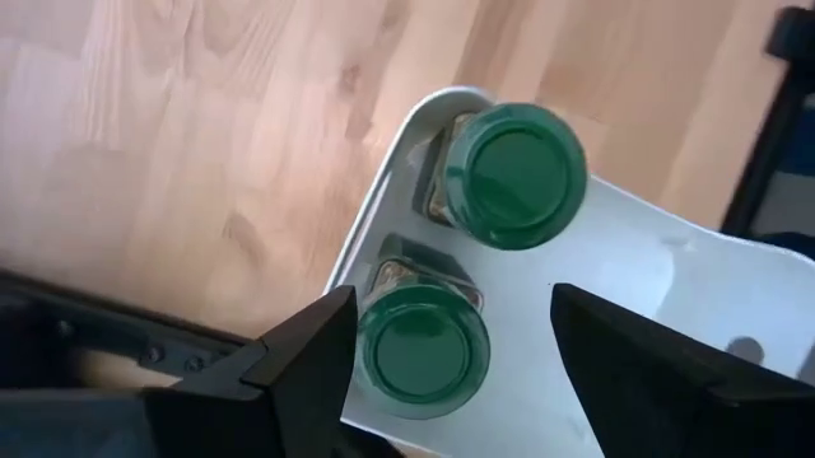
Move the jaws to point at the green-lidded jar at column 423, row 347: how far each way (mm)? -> left by 6 mm / down by 22 mm
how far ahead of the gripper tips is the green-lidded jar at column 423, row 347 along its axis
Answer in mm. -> about 12 mm
